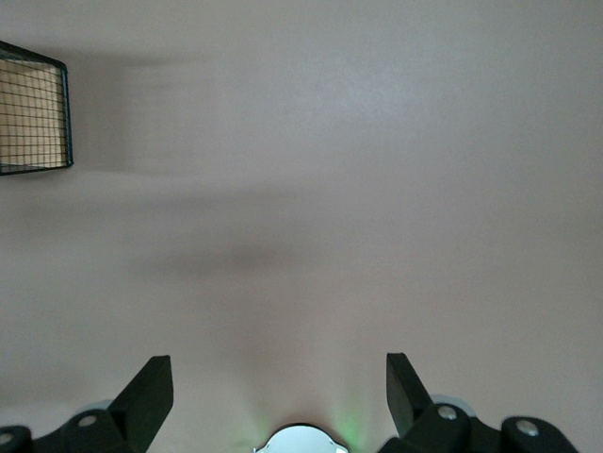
Pixel (525,238) sits 62 centimeters from the camera.
Pixel (228,99) has a depth from the camera of 57 centimeters.
By my estimate, pixel (580,140) is 58 centimeters from the camera.
The distance between the camera and pixel (379,359) comes out to 68 centimeters.
The Euclidean distance from pixel (379,359) to pixel (142,95) measures 61 centimeters.
